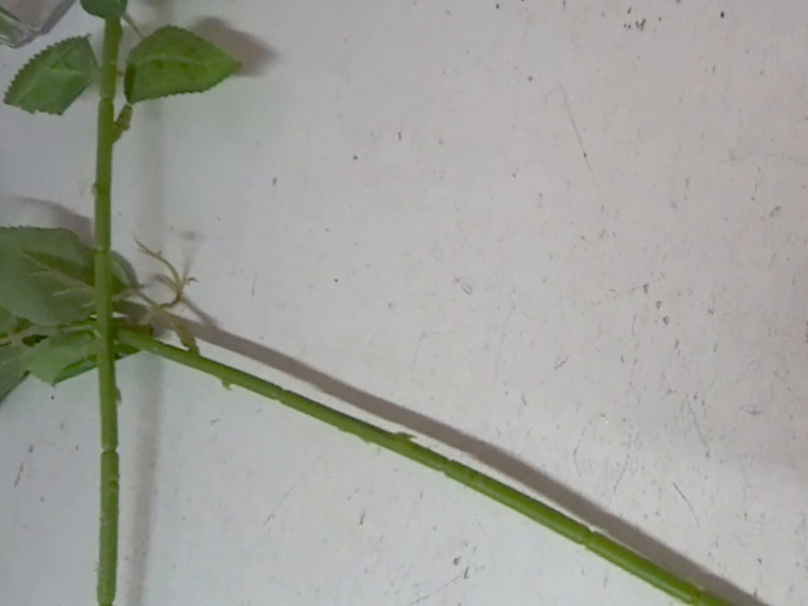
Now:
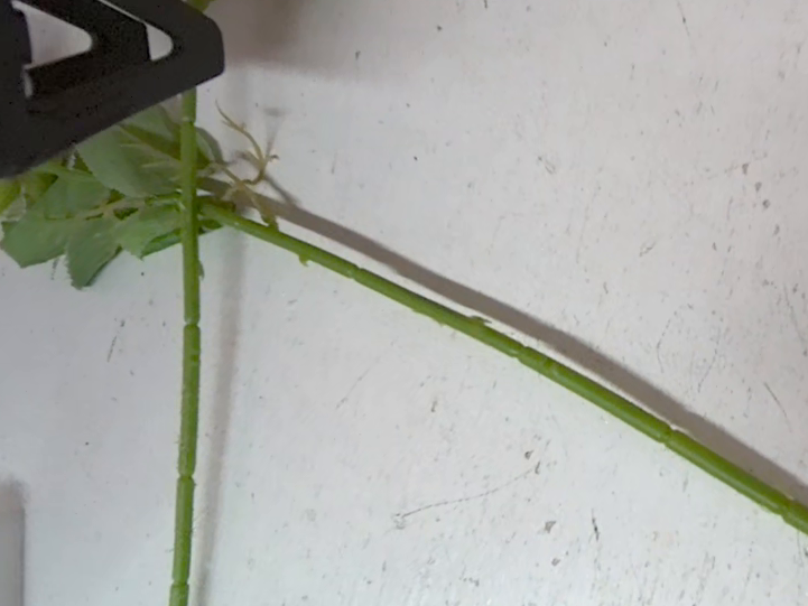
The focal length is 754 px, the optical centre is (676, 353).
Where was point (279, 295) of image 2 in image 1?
[200, 415]
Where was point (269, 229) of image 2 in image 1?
[189, 353]
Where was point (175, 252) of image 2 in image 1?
[90, 378]
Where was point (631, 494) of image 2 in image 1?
[555, 593]
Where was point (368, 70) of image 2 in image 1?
[285, 196]
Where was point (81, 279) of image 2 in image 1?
out of view
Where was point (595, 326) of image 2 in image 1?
[515, 436]
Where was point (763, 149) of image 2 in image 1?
[661, 271]
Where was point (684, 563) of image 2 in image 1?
out of view
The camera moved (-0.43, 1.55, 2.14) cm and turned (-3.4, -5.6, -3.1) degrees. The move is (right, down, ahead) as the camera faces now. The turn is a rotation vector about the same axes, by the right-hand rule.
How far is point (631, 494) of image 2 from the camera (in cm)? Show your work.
In image 1: (555, 593)
Lens distortion: small, but non-square pixels can throw off triangulation
Depth ~ 20.9 cm
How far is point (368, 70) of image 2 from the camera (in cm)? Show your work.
In image 1: (285, 196)
Lens distortion: small, but non-square pixels can throw off triangulation
Depth ~ 26.5 cm
